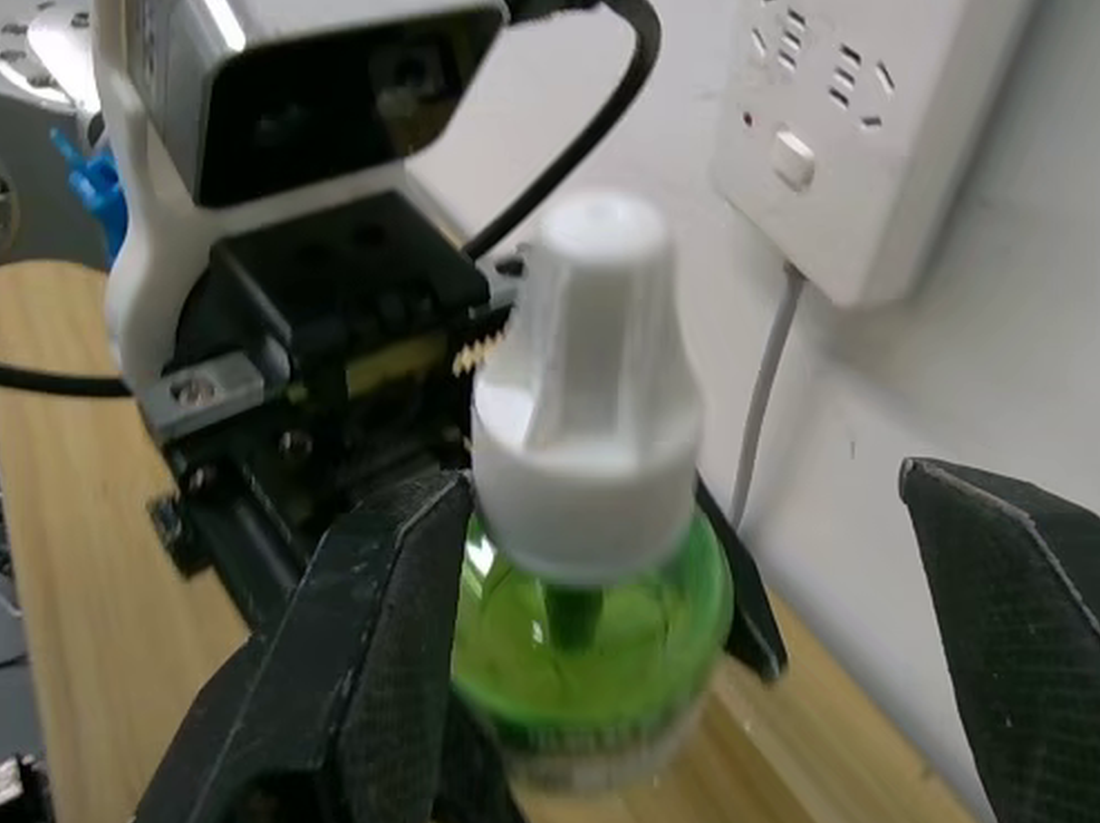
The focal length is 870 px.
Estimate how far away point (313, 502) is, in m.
0.147
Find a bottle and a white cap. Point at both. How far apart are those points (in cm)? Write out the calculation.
Bottle: at (596, 594), depth ≈ 11.7 cm
White cap: at (585, 395), depth ≈ 9.4 cm
Offset across the image ≈ 2.7 cm
Depth offset = 11.7 − 9.4 = 2.3 cm
Straight-line distance = √(offset across the image² + depth offset²) = √(2.7² + 2.3²) = 3.5 cm
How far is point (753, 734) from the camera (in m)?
0.365
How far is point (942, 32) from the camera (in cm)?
20.5
